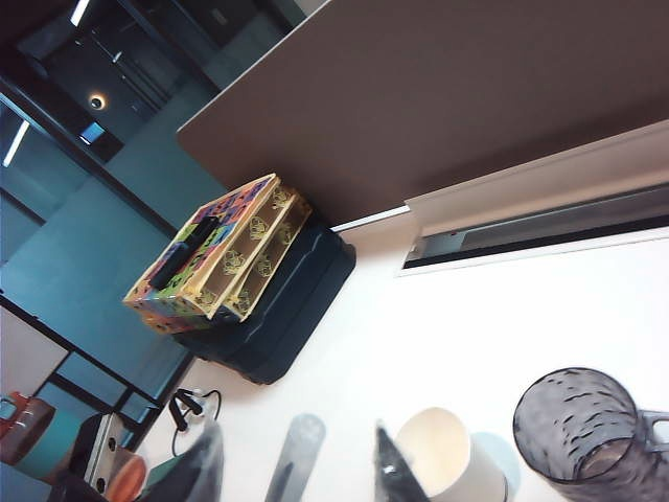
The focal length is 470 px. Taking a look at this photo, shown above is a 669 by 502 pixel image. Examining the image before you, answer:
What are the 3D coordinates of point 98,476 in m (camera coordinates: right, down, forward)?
(-0.106, 0.100, 0.210)

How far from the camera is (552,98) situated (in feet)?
1.815

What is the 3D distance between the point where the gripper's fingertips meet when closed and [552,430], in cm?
31.3

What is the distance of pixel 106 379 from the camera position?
2735 mm

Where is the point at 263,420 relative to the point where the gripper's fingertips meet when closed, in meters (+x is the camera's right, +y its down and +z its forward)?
(-0.104, 0.215, 0.605)

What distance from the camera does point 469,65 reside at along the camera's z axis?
561 mm

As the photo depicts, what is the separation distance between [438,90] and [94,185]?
2.702 m

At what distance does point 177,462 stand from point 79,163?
8.280 feet

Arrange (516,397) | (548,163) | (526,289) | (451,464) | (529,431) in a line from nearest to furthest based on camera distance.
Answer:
(529,431), (451,464), (516,397), (526,289), (548,163)

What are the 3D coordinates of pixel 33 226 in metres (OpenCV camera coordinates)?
(-1.685, -0.127, 2.626)

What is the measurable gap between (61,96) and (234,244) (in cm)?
259.8

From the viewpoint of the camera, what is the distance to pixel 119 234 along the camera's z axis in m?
2.857

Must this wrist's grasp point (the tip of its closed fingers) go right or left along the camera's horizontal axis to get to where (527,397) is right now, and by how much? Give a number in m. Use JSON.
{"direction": "right", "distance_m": 0.139}

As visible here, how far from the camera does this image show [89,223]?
2.771 metres

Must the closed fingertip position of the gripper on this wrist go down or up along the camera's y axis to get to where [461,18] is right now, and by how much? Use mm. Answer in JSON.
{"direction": "up", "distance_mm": 290}

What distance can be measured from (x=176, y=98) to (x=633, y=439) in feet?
10.755

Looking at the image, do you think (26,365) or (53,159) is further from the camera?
(53,159)

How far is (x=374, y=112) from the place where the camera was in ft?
2.209

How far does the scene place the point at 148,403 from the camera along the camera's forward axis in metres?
2.801

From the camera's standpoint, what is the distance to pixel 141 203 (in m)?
2.923

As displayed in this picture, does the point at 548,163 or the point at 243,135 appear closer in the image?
the point at 548,163

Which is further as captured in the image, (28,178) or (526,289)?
(28,178)

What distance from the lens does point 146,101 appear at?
9.853 feet

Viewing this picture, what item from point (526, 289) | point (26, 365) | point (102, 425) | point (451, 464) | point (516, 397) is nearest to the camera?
point (102, 425)

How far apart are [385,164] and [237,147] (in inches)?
11.36

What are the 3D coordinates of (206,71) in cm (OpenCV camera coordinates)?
(-90.6, -120.1, 322.5)

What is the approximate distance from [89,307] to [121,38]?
1656 mm
